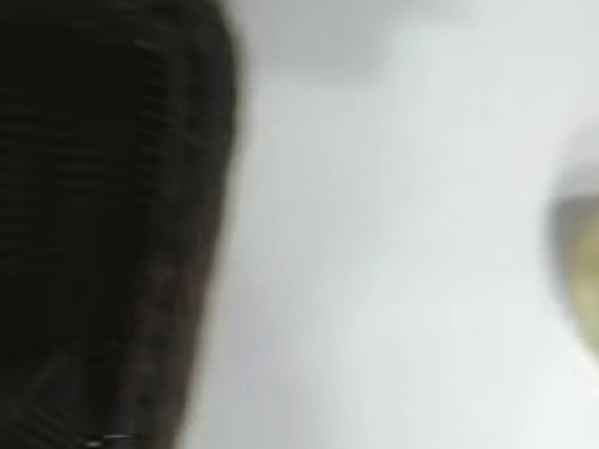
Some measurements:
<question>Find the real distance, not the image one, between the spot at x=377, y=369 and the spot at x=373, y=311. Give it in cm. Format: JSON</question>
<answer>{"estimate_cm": 1.9}</answer>
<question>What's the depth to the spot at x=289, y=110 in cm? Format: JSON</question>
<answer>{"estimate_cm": 30.8}</answer>
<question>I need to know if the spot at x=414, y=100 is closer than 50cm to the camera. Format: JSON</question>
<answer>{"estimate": true}</answer>
